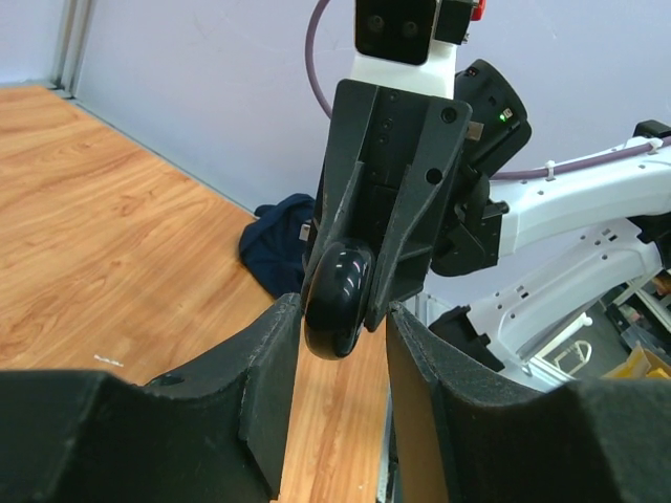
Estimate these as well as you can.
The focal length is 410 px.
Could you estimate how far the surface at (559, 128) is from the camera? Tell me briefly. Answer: It's about 65 centimeters away.
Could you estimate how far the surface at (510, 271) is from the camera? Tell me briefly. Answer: It's about 78 centimeters away.
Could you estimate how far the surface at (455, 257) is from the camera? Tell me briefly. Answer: It's about 34 centimeters away.
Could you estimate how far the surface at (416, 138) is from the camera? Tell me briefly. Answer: It's about 21 centimeters away.
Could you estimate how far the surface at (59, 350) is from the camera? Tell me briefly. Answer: It's about 36 centimeters away.
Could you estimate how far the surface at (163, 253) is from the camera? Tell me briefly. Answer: It's about 52 centimeters away.
